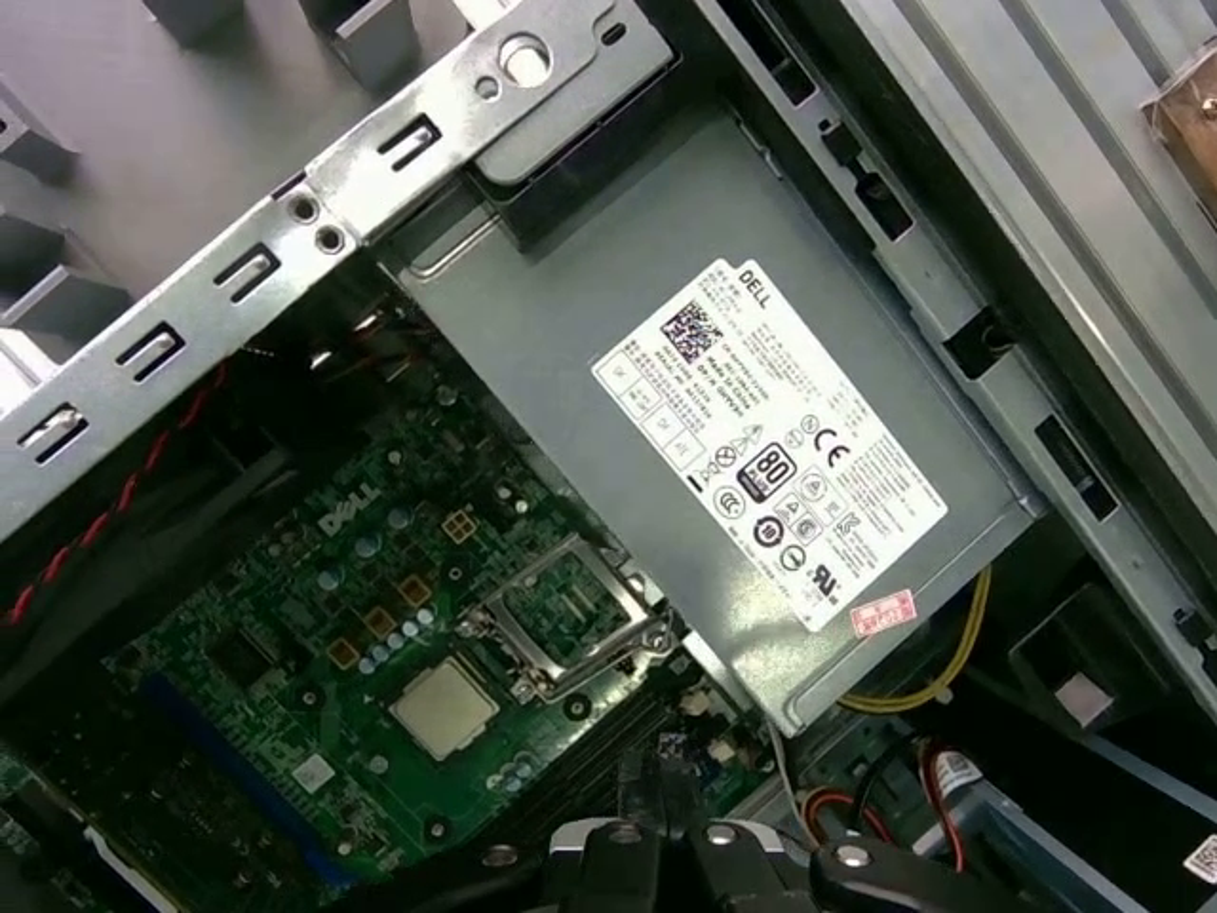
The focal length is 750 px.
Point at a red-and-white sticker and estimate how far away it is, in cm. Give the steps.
Location: (894, 609)
Edges: (852, 625), (913, 603)
Size in pixels = √((913 − 852)² + (625 − 603)²) = 65 px
Actual size ≈ 1.5 cm
Depth = focal length × actual size ÷ size in pixels = 750 × 1.5 ÷ 65 = 17.3 cm
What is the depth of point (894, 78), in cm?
14.7
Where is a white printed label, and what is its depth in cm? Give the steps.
Location: (725, 379)
Edges: (664, 307), (885, 568)
Size in pixels = √((885 − 664)² + (568 − 307)²) = 342 px
Actual size ≈ 7.7 cm
Depth = focal length × actual size ÷ size in pixels = 750 × 7.7 ÷ 342 = 16.9 cm
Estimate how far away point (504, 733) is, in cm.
30.5
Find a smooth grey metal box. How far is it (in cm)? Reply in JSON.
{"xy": [529, 318], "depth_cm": 15.6}
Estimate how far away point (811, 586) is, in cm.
16.9
